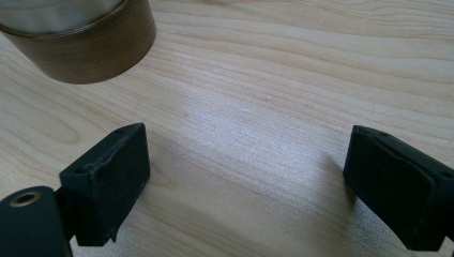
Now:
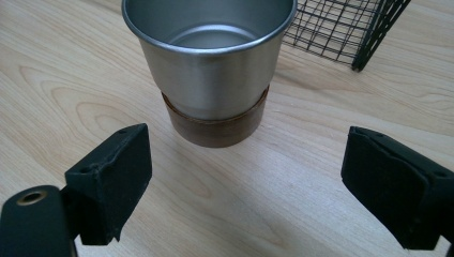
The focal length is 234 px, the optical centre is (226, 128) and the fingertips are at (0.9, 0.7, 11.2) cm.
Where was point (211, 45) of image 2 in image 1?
out of view
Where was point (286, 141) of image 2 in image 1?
[182, 65]
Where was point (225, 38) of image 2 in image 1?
out of view
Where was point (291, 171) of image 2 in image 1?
[186, 98]
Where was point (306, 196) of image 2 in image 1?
[204, 123]
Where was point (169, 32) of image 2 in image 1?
out of view
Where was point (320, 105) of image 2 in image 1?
[228, 20]
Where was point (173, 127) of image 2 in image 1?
[36, 66]
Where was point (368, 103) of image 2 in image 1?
[287, 12]
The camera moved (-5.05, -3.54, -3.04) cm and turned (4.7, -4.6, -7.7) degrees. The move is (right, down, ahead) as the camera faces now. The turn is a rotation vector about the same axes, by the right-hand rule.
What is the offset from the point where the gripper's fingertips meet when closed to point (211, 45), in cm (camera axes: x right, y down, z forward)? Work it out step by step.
Same point in image 1: out of view, so can't triangulate
Estimated depth ≈ 15.2 cm
Right of the camera = (x - centre x) · depth / focal length = (211 - 226) · 15.2 / 234 = -1.0 cm
Down from the camera = (y - centre y) · depth / focal length = (45 - 128) · 15.2 / 234 = -5.4 cm
From the fingertips = (right, down, depth) - fingertips = (-1.0, -5.4, 15.2) - (0.9, 0.7, 11.2) = (-1.9, -6.1, 4.0) cm
Between the fingers? no
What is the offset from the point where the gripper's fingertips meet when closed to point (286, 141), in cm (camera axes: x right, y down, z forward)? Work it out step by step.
Same point in image 1: (182, 65)
Lens distortion: small
Corrected for the turn = (182, 65) rotated by (-4.7, 4.6, 7.7) degrees = (209, 82)
Shift in x = 209 - 286 = -77 px
Pixels from centre = 209 - 226 = -17 px
Depth = (focal length · move right - pixels from centre · move ahead) / shift = (234 · (-5.05) - (-17) · (-3.04)) / (-77) = (-1181.7 - 51.68) / (-77) = -1233.38 / (-77) = 16.0 cm
Right of the camera = (x - centre x) · depth / focal length = (286 - 226) · 16.0 / 234 = 4.1 cm
Down from the camera = (y - centre y) · depth / focal length = (141 - 128) · 16.0 / 234 = 0.9 cm
From the fingertips = (right, down, depth) - fingertips = (4.1, 0.9, 16.0) - (0.9, 0.7, 11.2) = (3.2, 0.2, 4.8) cm
Between the fingers? no
